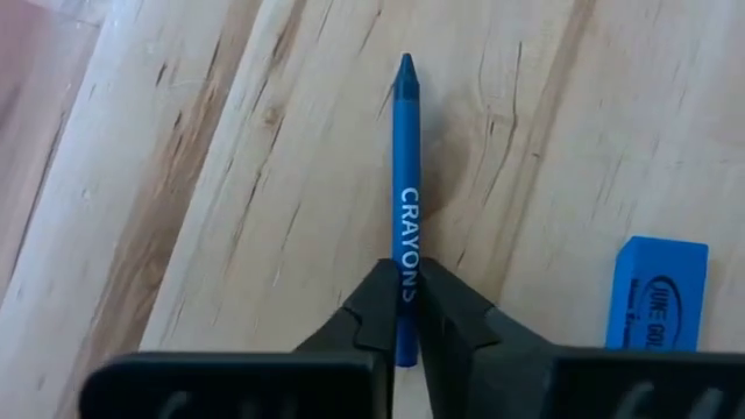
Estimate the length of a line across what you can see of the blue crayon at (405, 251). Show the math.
Physical span ≈ 8.0 cm
Opposite edges: (404, 367), (407, 54)
Span in pixels = √((407 − 404)² + (367 − 54)²) = 313 px
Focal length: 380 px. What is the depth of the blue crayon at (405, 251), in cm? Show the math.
Distance = focal length × physical span ÷ span in pixels = 380 × 8.0 ÷ 313 = 9.7 cm
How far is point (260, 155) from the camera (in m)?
0.104
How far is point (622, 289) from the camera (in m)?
0.096
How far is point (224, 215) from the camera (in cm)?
10.4
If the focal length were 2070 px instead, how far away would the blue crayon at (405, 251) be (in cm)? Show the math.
Distance = focal length × physical span ÷ span in pixels = 2070 × 8.0 ÷ 313 = 52.9 cm
